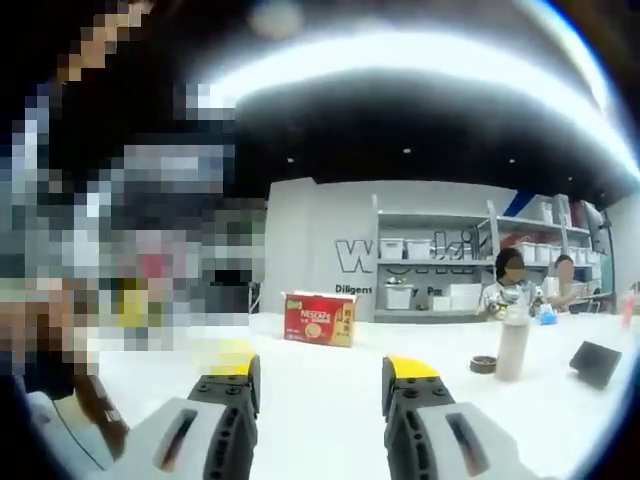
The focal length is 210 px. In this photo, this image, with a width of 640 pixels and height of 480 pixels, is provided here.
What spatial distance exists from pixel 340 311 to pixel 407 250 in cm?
189.3

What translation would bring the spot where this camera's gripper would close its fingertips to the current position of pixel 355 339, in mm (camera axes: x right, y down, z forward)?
(127, 269, 677)

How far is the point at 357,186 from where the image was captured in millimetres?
3162

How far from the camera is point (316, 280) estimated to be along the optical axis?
122.72 inches

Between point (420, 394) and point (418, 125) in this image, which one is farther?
point (418, 125)

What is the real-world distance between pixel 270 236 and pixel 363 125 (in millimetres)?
2052

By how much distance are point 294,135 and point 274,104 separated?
56.0cm

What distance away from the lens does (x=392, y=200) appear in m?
2.97

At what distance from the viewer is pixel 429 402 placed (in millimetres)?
56

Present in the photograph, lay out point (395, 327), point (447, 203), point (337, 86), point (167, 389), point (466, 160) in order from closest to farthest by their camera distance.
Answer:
1. point (167, 389)
2. point (395, 327)
3. point (337, 86)
4. point (466, 160)
5. point (447, 203)

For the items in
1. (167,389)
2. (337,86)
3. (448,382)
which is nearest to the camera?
(167,389)

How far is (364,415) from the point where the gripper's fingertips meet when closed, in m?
0.25

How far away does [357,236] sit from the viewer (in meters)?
3.04

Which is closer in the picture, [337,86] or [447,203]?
[337,86]

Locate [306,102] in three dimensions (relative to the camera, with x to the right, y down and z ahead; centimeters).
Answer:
(-15.1, -163.4, 176.7)

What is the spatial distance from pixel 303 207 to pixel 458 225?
227.4cm

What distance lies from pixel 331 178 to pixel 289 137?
1094mm

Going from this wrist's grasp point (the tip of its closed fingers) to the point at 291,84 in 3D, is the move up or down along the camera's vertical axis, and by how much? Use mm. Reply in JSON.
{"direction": "up", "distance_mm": 1743}

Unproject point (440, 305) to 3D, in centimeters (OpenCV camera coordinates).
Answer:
(134.9, 52.6, 208.6)

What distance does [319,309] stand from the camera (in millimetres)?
714

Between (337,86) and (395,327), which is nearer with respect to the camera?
(395,327)

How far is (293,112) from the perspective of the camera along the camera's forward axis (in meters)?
1.91

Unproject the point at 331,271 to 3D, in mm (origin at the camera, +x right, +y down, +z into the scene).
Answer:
(152, 183, 3075)

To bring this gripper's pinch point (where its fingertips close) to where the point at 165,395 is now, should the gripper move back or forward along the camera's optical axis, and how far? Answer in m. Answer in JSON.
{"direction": "forward", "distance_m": 0.099}

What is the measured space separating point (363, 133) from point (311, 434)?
2.69 m

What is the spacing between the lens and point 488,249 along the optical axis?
2338 millimetres

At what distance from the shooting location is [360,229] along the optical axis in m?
3.04
